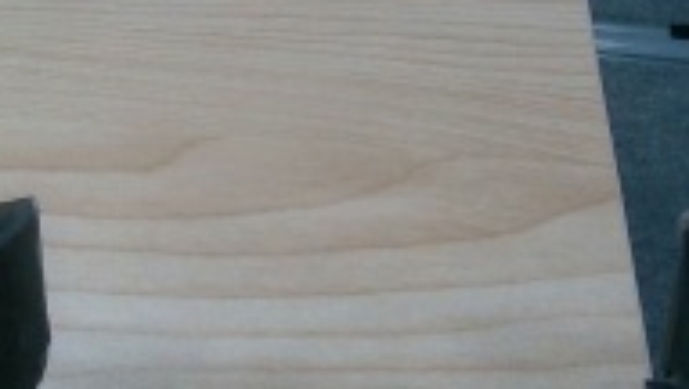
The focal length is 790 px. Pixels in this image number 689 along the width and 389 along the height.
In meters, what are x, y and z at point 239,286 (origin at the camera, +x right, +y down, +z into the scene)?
(-0.021, 0.019, 0.157)

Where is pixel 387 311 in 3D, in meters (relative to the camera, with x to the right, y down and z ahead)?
(0.008, 0.023, 0.154)

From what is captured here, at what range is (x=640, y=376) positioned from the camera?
0.145 metres

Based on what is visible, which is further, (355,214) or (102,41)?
(102,41)

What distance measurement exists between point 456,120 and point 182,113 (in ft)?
0.224

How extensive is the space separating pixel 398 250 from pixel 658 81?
109.8 cm

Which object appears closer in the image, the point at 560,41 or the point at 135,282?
the point at 135,282

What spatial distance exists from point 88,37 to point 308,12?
0.211 ft

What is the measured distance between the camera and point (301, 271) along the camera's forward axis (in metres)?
0.160

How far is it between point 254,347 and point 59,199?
0.200 feet

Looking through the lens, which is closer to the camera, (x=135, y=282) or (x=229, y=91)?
(x=135, y=282)

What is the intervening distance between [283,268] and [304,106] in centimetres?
5.4

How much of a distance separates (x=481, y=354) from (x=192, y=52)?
118 mm

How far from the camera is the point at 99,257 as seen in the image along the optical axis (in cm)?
16.1

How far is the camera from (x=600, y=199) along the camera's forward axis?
0.177m

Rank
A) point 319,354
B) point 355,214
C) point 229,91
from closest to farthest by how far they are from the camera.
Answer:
point 319,354 → point 355,214 → point 229,91

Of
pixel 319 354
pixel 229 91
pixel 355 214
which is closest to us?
pixel 319 354

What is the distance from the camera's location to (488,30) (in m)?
0.225

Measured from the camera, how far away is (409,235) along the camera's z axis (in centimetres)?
16.8

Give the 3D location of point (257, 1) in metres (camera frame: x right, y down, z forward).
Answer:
(-0.027, -0.058, 0.235)

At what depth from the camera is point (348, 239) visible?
16.7 cm

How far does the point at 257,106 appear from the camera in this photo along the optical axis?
19.9cm

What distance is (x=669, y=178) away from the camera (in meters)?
1.024
